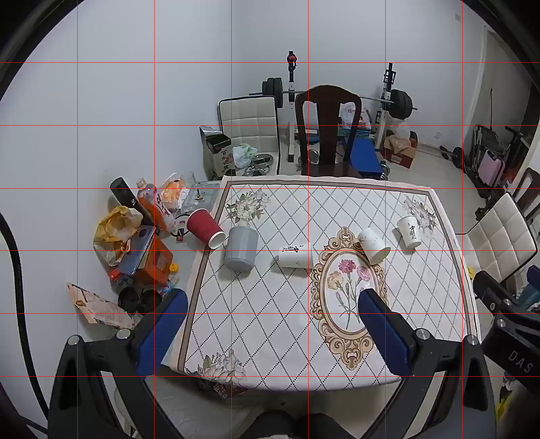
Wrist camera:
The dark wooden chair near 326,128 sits 1120 millimeters from the camera.
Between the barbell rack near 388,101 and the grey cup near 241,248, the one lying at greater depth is the barbell rack.
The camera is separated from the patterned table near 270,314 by 465 millimeters.
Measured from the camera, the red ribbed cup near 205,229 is 557 millimeters away.
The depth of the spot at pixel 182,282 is 534 millimeters.
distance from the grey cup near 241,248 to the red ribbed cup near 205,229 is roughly 131 millimeters
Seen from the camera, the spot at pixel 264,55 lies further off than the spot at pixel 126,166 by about 1006 millimeters.
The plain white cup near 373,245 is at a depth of 486 millimeters.
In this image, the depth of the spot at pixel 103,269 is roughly 453 millimeters.
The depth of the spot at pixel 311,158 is 1739 millimeters.
